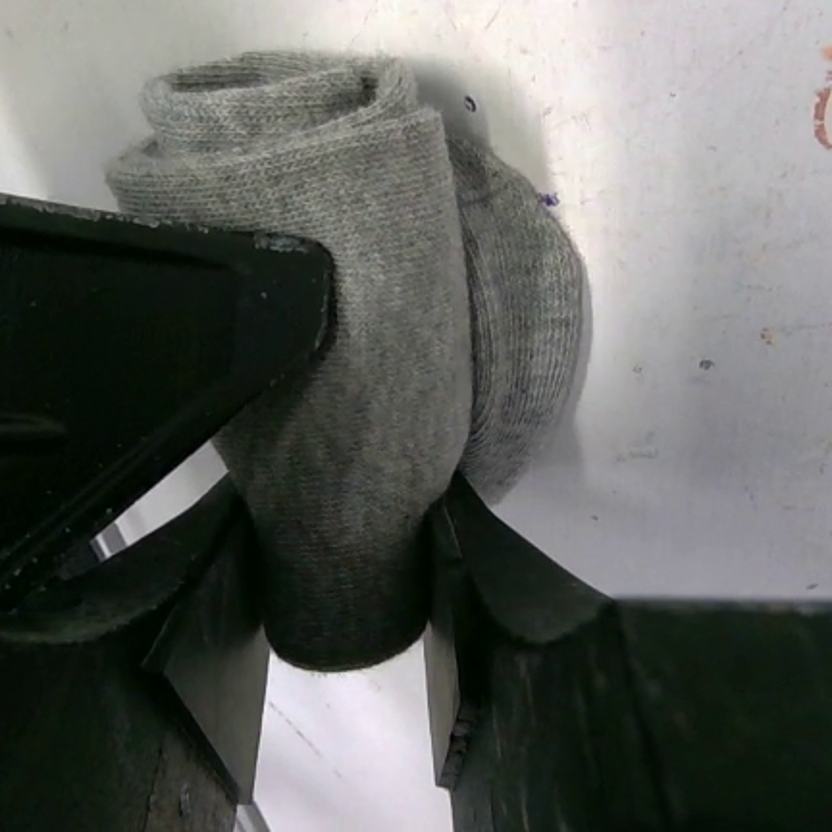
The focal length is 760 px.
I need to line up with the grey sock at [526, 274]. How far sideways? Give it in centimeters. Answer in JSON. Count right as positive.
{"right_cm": 3}

